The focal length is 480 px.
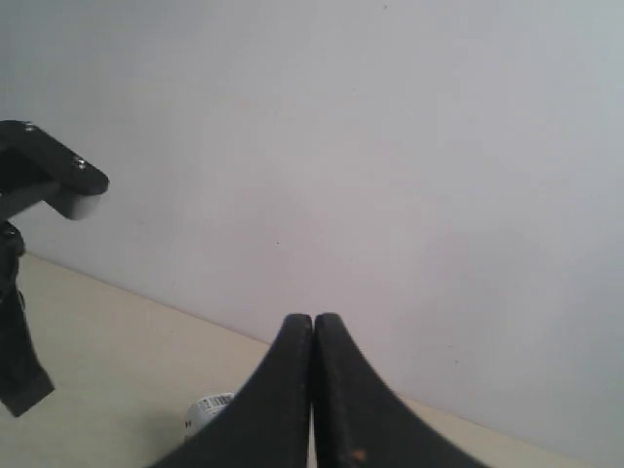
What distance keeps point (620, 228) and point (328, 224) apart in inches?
14.54

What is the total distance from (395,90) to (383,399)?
0.58 metres

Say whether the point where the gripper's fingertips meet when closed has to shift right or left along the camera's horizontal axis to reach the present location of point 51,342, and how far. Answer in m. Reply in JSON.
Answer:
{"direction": "left", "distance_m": 0.320}

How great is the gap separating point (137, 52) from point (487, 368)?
654 mm

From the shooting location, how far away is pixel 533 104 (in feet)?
1.95

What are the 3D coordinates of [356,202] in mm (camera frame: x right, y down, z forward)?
(62, -18, 660)

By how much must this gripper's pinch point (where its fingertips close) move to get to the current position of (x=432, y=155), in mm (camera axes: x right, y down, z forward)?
(157, -112, 508)

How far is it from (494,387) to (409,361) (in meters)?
0.12

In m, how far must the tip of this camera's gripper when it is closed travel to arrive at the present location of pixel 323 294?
0.59

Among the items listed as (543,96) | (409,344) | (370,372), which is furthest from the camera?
(409,344)

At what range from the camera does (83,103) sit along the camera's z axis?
695 millimetres

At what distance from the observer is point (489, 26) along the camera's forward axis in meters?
0.58

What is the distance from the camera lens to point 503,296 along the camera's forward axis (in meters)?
0.65

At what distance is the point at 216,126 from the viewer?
26.36 inches

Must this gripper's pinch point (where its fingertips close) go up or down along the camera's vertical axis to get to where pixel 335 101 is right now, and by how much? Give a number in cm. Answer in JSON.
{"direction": "up", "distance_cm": 18.3}

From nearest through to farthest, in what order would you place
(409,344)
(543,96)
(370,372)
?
(370,372) → (543,96) → (409,344)

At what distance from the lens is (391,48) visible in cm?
60.8

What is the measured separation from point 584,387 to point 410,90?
46.6cm

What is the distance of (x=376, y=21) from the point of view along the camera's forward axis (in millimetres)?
604

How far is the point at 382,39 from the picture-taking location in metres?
0.61

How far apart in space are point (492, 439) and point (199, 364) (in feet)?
1.37

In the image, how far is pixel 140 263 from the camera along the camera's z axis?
29.17 inches

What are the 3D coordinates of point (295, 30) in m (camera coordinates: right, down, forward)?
(-0.019, -0.238, 0.623)

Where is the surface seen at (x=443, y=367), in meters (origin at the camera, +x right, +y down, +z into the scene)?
(0.189, 0.217, 0.692)

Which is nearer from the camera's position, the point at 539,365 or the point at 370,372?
the point at 370,372
